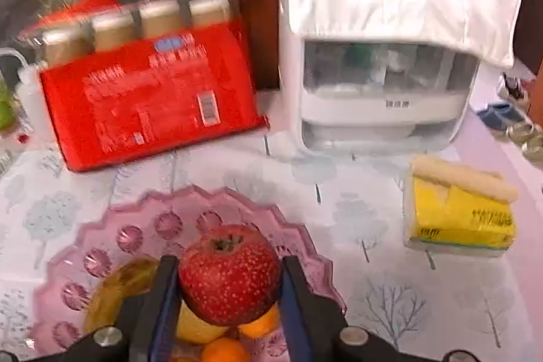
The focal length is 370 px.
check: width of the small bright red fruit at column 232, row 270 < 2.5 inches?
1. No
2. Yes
2. Yes
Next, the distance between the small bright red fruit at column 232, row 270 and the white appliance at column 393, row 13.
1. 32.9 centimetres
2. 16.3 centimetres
1. 32.9 centimetres
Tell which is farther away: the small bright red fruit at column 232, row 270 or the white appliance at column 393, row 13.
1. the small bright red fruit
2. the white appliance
2. the white appliance
